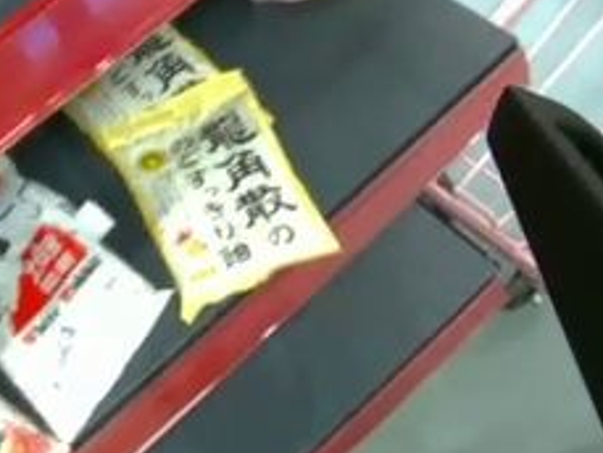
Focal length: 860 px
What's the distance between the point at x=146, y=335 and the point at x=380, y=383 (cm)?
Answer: 45.8
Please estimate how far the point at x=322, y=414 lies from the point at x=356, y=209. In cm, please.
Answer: 39.4
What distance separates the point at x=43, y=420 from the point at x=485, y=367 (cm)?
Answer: 68.9
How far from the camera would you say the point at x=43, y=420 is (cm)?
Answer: 65.0
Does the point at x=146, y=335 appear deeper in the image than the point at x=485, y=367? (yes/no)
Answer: no
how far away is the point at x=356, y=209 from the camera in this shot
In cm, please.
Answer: 73.6
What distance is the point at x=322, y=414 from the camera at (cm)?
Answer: 105.5
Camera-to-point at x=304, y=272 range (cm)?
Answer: 70.9
